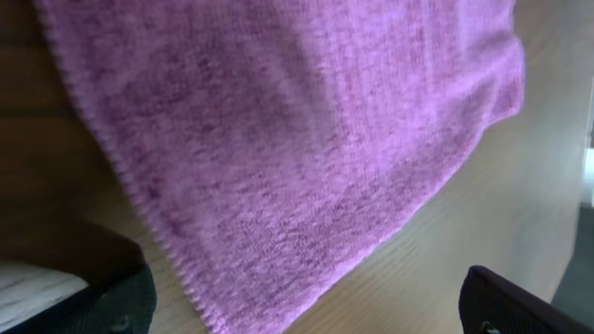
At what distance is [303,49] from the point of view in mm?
119

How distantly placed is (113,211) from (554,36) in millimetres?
479

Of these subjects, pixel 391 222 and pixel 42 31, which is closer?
pixel 42 31

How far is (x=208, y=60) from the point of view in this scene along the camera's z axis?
9.8 cm

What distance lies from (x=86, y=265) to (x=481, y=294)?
97 millimetres

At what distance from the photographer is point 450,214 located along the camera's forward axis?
0.245m

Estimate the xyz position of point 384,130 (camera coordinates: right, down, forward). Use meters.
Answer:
(0.041, -0.017, 0.162)

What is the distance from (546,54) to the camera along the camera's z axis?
0.371 metres

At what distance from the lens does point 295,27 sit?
116mm

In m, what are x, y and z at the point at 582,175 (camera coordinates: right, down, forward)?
(0.601, 0.017, 0.719)

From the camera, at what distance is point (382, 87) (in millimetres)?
155

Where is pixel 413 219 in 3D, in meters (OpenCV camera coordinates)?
(0.069, 0.031, 0.207)

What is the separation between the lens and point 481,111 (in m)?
0.229

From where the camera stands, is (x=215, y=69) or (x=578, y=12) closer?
(x=215, y=69)

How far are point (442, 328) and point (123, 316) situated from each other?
0.258 m

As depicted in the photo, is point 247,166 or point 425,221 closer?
point 247,166

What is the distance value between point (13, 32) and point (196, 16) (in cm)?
4.1

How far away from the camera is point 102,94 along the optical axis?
83 millimetres

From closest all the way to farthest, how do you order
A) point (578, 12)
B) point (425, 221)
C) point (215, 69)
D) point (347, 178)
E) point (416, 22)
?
point (215, 69) → point (347, 178) → point (416, 22) → point (425, 221) → point (578, 12)

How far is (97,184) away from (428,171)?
162mm

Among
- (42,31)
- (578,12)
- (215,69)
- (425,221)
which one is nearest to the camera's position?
(42,31)

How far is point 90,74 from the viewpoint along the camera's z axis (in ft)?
0.266

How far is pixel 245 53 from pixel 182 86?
0.074 ft
